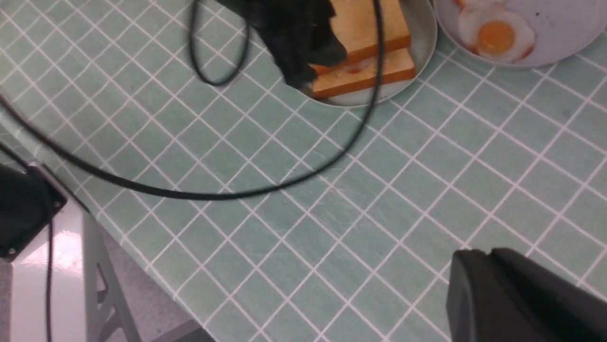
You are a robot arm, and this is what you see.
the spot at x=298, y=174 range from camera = 489 mm
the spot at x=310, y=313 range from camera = 434 mm
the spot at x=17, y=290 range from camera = 507 mm
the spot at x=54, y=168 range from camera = 559 mm
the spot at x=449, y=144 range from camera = 465 mm
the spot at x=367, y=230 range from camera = 451 mm
